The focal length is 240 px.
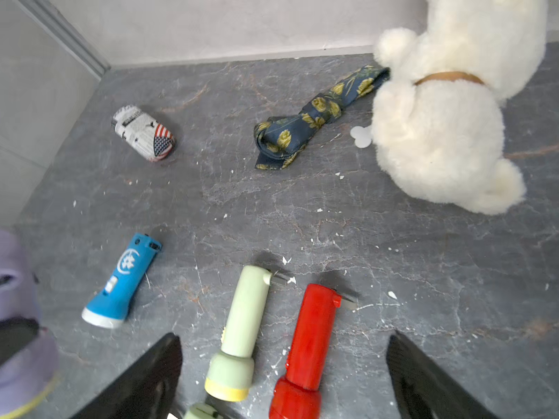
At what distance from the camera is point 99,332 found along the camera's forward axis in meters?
0.341

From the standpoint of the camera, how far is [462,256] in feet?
0.772

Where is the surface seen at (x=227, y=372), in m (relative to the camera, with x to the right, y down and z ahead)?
(-0.050, 0.148, 0.230)

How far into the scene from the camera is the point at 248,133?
15.11 inches

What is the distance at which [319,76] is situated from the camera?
0.379m

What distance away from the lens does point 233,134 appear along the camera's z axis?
39.4 cm

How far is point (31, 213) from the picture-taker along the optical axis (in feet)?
1.612

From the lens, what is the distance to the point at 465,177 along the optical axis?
0.198 m

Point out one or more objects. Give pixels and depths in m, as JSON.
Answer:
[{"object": "green flashlight", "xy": [244, 319], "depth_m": 0.251}, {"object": "red flashlight", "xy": [310, 337], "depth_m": 0.224}]

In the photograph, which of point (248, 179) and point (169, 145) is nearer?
point (248, 179)

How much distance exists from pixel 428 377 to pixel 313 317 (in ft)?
0.540

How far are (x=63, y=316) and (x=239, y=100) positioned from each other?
1.395ft

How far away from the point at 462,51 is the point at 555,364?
0.264 metres

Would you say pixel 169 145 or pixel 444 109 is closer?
pixel 444 109

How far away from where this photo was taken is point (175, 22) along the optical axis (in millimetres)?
469

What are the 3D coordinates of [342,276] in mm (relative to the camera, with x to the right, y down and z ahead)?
(72, 71, 266)

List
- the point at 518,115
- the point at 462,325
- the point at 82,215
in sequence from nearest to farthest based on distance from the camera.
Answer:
the point at 462,325 → the point at 518,115 → the point at 82,215

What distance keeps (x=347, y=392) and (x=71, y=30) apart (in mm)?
850
